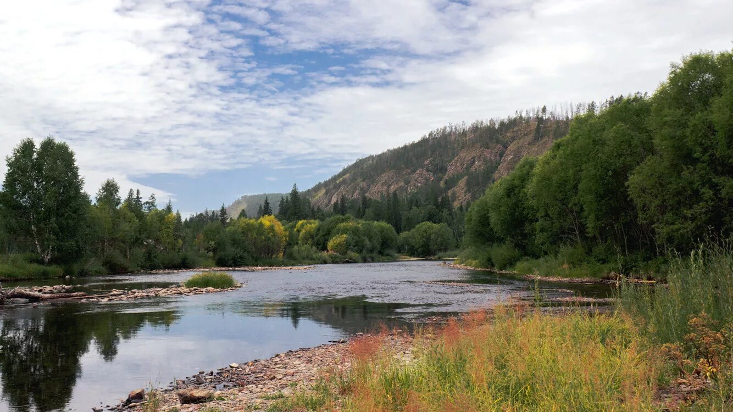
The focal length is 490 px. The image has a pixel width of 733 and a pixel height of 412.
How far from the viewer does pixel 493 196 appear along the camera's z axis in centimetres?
7325

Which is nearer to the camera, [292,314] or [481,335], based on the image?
[481,335]

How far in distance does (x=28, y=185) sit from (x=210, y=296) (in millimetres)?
37542

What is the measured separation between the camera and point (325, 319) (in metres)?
24.2

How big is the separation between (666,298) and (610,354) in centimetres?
320

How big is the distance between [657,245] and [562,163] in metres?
12.9

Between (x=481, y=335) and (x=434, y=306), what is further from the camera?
(x=434, y=306)

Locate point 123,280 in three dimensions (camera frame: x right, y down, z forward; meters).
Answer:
(-27.46, 8.43, 54.94)

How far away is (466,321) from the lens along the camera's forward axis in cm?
1322

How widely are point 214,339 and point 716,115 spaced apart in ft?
98.7

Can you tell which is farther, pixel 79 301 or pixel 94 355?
pixel 79 301

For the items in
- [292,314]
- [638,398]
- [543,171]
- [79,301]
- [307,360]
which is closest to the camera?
[638,398]

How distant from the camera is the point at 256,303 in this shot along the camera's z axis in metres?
31.9

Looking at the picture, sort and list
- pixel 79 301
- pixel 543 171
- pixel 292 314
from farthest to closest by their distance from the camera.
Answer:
pixel 543 171 → pixel 79 301 → pixel 292 314

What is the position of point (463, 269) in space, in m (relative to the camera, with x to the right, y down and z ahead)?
(15.19, 9.94, 76.00)

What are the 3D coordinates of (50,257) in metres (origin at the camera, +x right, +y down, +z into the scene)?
(-39.30, 6.45, 60.31)

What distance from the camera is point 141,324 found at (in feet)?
74.4

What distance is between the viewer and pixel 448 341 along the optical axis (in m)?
9.80

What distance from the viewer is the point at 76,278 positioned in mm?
59594

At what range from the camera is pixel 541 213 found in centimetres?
5681

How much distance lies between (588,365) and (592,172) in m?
41.3

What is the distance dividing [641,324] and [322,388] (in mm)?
6891

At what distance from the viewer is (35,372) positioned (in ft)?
45.1
